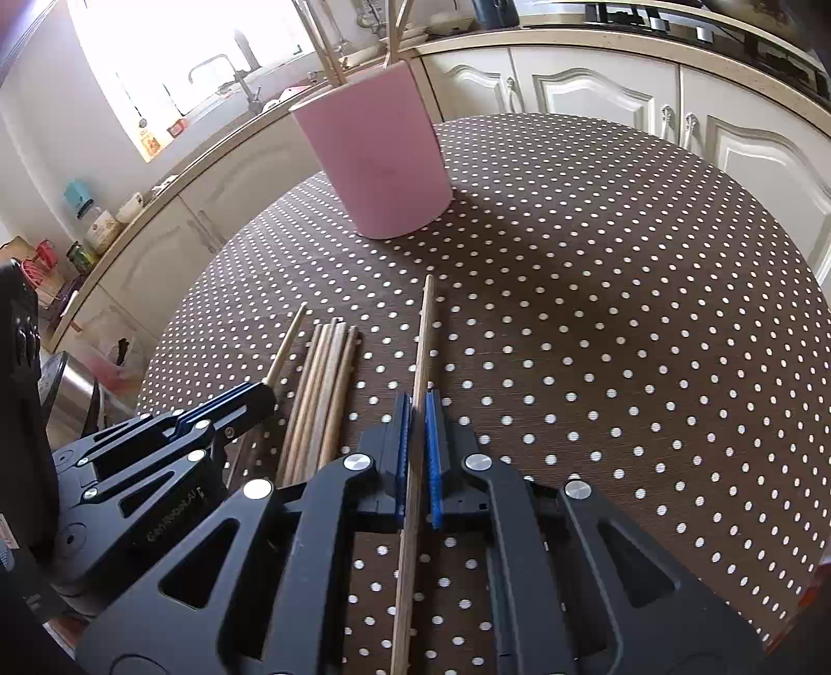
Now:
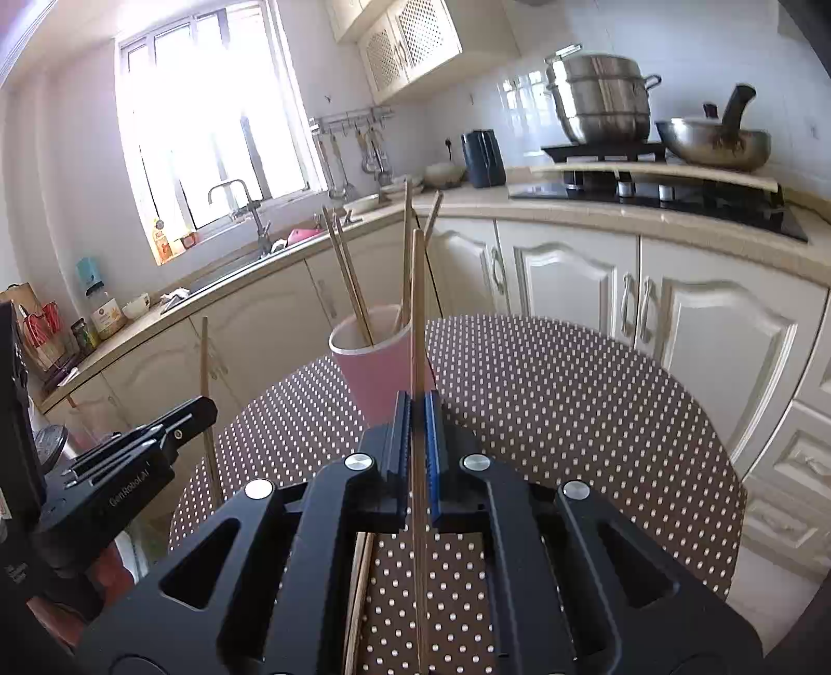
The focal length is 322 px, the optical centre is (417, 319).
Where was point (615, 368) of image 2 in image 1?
[677, 166]
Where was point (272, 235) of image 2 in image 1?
[264, 100]
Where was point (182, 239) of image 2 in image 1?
[169, 129]
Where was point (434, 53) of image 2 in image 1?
out of view
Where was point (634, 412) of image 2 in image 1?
[714, 215]
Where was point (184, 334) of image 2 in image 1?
[175, 213]
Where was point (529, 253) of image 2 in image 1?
[551, 81]
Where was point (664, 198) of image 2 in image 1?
[702, 38]
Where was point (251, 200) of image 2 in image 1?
[236, 71]
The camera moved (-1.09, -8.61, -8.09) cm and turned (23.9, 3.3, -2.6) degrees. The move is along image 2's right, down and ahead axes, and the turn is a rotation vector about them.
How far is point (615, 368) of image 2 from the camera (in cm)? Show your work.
Match in image 1: (677, 166)
Lens distortion: too large to triangulate
Depth: about 30.3 cm
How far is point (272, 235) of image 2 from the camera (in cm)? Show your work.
Match in image 1: (264, 100)
Lens distortion: too large to triangulate
Depth: about 140.5 cm
